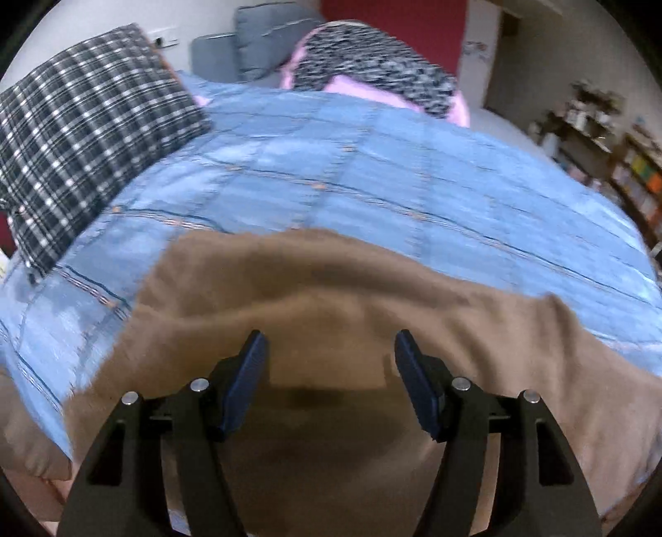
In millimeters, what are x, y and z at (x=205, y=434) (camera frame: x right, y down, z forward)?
(-32, 43, 51)

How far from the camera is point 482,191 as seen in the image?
15.07 inches

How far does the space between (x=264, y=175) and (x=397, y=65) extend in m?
0.872

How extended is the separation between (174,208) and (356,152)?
0.989ft

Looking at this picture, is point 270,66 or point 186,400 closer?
point 186,400

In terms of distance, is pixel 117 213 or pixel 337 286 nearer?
pixel 337 286

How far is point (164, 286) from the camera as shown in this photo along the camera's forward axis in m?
0.158

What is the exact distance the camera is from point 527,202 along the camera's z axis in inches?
15.49

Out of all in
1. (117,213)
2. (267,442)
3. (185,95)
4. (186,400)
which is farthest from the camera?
(185,95)

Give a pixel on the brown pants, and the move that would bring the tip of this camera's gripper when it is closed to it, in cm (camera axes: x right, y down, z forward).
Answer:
(331,298), offset (0.3, -1.7, 4.0)

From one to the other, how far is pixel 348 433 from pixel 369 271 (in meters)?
0.117

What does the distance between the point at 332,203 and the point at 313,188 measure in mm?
39

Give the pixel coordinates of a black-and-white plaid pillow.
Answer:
(83, 144)

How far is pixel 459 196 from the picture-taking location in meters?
0.356

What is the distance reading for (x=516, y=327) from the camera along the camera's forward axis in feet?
0.582

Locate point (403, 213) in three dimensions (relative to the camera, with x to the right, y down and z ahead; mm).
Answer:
(96, -74, 306)

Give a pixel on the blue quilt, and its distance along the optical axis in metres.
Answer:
(372, 174), 0.359 metres

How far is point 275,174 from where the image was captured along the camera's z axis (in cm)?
33.0

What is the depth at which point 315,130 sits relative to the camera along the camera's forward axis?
0.443 m

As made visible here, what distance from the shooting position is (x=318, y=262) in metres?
0.184
